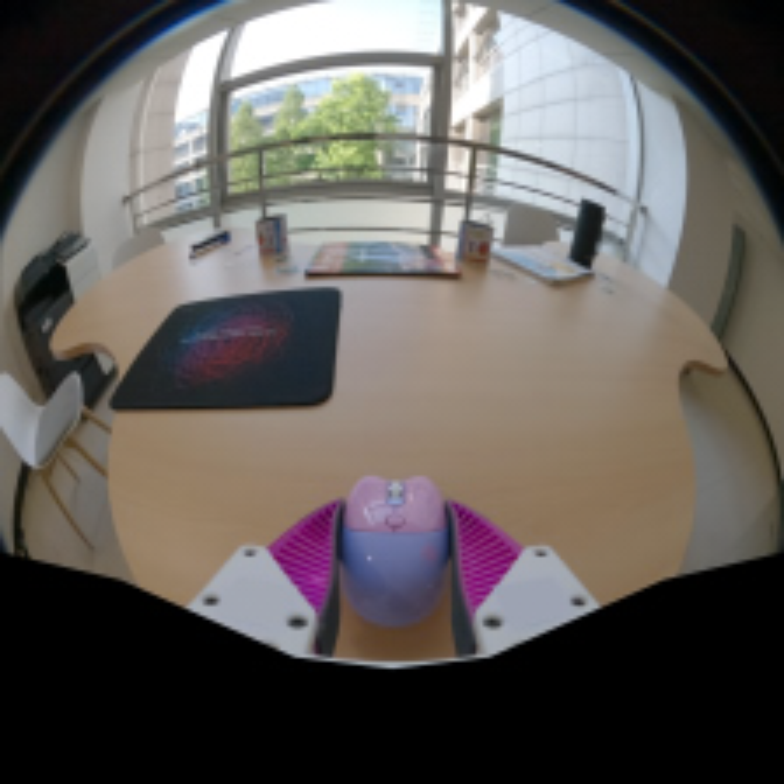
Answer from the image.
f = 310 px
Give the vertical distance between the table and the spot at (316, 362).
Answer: around 0.0 inches
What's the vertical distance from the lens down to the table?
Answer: around 7.8 inches
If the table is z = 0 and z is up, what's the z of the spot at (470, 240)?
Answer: around 2.1 inches
